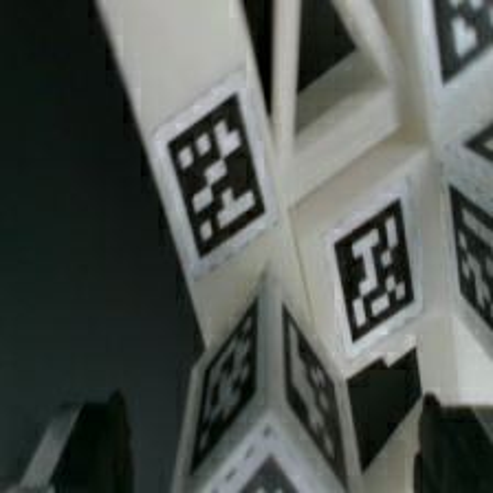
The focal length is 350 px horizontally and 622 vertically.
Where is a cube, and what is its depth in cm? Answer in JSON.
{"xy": [265, 408], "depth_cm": 6.6}
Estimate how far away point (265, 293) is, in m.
0.086
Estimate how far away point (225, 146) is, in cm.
9.3
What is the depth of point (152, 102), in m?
0.089
